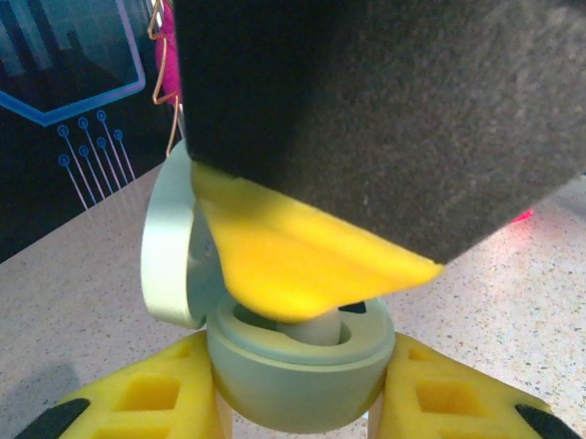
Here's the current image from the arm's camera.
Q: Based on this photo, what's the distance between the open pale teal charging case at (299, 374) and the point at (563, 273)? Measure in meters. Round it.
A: 0.40
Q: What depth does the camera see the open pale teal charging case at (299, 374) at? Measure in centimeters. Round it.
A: 6
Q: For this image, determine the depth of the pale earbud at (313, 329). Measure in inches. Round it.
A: 3
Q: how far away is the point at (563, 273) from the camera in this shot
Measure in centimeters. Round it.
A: 36
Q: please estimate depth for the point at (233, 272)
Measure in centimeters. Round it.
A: 6
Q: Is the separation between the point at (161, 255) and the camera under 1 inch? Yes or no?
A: No
